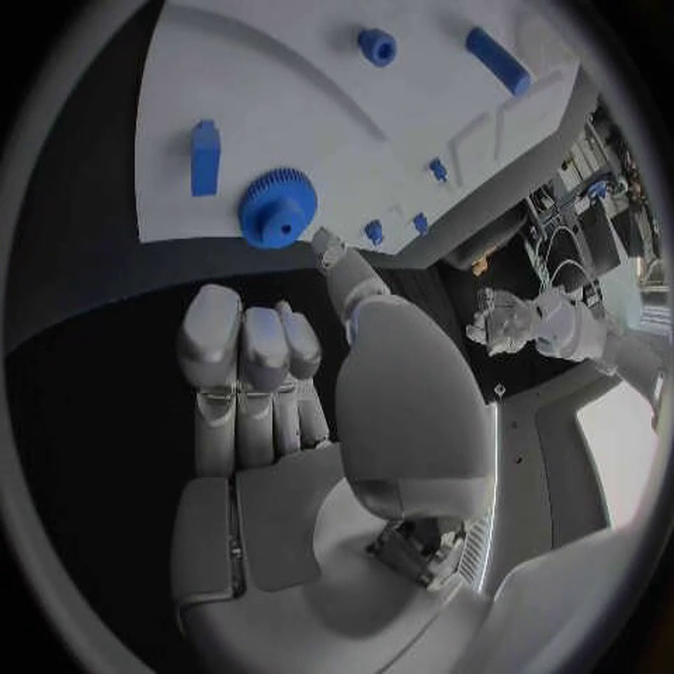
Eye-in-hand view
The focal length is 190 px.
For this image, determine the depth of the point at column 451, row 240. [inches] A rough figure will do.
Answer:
19 inches
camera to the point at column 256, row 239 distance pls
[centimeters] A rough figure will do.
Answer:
14 centimeters
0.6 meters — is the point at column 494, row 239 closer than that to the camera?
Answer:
No
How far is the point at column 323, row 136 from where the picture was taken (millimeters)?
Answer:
98 millimeters
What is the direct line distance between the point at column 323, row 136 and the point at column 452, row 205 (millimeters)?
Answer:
285 millimeters
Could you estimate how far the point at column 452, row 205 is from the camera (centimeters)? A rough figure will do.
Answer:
26 centimeters
